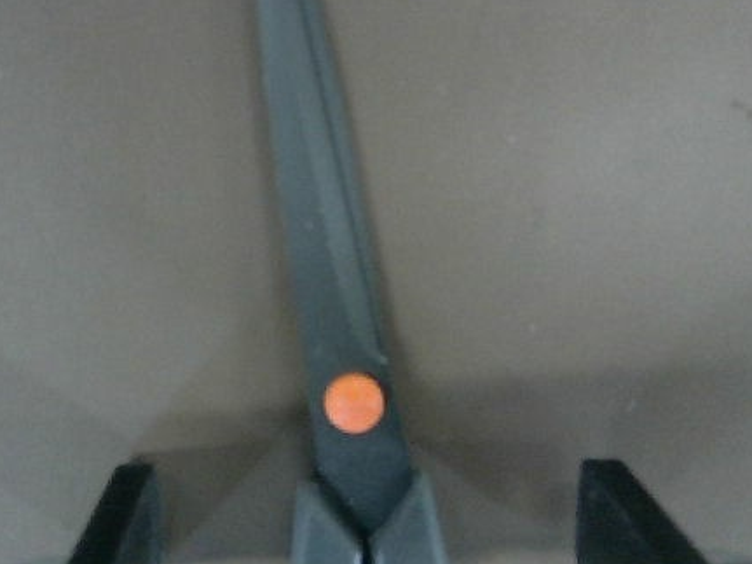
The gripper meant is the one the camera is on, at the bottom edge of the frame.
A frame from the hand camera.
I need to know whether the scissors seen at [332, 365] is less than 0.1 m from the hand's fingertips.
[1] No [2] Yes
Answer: [2]
